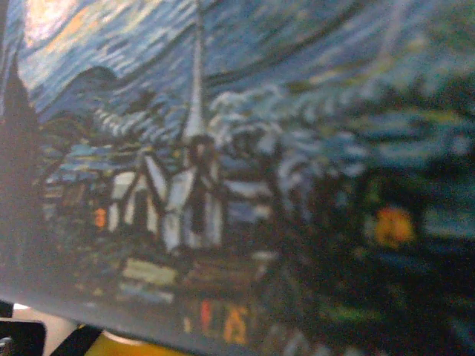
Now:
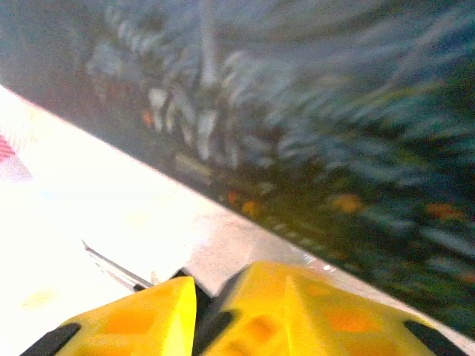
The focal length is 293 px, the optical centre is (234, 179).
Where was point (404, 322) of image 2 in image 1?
on the gripper
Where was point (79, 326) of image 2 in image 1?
on the gripper
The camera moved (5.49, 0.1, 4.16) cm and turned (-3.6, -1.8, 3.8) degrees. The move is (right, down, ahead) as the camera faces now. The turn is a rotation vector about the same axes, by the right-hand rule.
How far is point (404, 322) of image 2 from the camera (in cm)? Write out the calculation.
Same point in image 1: it moves with the camera, so can't triangulate
Estimated depth ≈ 6.1 cm
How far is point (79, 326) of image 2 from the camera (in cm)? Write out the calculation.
Same point in image 1: it moves with the camera, so can't triangulate
Estimated depth ≈ 6.2 cm
